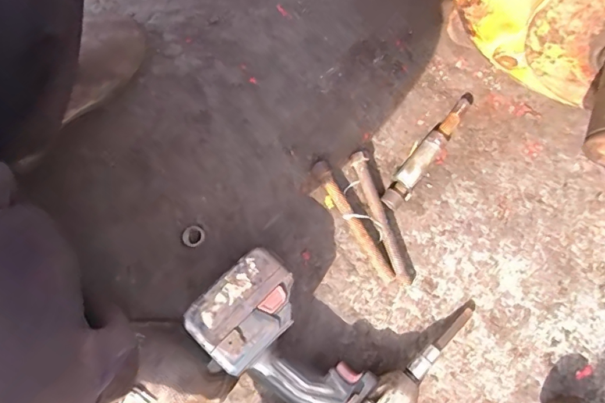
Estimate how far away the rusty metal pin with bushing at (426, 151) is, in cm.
55.3
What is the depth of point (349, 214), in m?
0.534
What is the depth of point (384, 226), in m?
0.531
